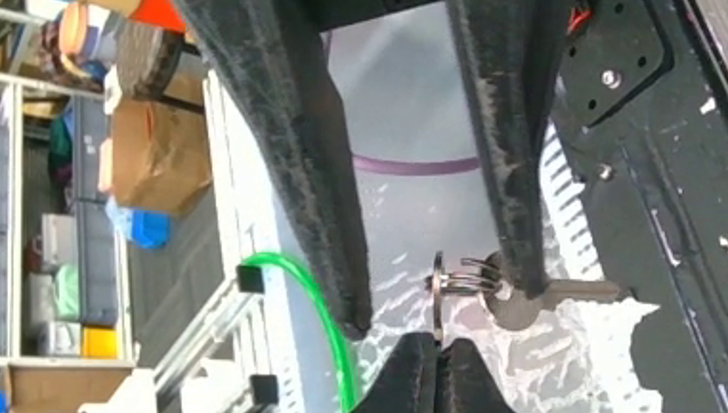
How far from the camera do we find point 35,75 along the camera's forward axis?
14.792 ft

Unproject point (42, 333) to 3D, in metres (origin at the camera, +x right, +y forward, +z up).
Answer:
(-1.421, 3.835, -0.575)

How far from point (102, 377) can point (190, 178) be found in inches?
41.90

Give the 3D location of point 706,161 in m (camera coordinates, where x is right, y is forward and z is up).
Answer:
(0.177, 0.411, 0.023)

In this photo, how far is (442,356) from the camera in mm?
125

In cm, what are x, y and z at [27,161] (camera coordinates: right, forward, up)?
(-165.5, 431.7, 21.6)

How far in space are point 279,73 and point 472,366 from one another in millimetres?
55

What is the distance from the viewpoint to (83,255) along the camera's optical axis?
158.83 inches

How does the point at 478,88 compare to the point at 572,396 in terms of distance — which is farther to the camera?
the point at 572,396

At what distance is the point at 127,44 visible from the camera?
1940mm

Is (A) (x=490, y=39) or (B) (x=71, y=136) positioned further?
(B) (x=71, y=136)

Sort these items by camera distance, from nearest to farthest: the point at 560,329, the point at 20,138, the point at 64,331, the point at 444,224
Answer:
1. the point at 560,329
2. the point at 444,224
3. the point at 64,331
4. the point at 20,138

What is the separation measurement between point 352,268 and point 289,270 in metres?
0.640

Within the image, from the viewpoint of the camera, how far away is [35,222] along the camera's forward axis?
13.622ft

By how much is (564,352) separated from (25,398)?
11.547 ft

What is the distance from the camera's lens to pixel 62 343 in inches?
151.21

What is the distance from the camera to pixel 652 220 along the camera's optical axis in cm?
43.3

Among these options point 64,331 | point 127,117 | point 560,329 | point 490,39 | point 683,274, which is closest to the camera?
point 490,39

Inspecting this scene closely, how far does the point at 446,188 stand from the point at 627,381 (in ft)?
0.703

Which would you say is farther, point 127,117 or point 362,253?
point 127,117

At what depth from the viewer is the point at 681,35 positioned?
43.5 cm

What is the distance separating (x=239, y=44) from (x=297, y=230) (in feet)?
0.103

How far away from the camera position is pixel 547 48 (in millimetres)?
173
